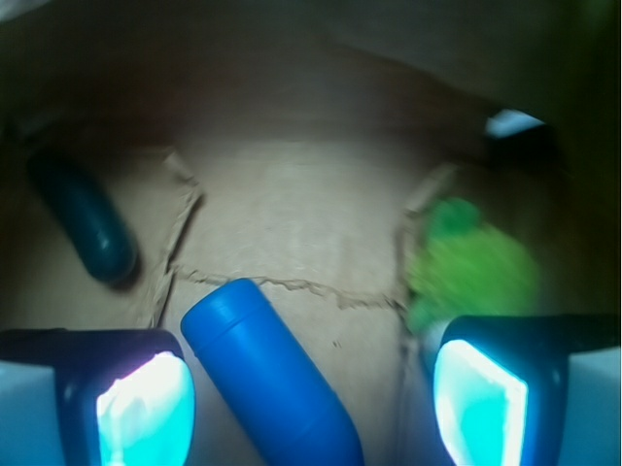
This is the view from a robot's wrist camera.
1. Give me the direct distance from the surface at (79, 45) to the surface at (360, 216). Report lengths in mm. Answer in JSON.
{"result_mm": 138}
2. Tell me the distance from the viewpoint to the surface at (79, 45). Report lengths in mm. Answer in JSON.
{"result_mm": 117}
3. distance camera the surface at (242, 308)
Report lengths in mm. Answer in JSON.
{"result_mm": 111}
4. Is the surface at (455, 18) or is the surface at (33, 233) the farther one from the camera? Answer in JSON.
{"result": "surface at (33, 233)"}
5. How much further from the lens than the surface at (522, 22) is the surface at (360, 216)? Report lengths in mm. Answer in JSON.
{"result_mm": 69}
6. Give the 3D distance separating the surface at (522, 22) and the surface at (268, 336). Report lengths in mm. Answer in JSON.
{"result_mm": 124}
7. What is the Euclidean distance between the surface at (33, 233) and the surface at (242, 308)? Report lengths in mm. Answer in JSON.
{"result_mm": 118}
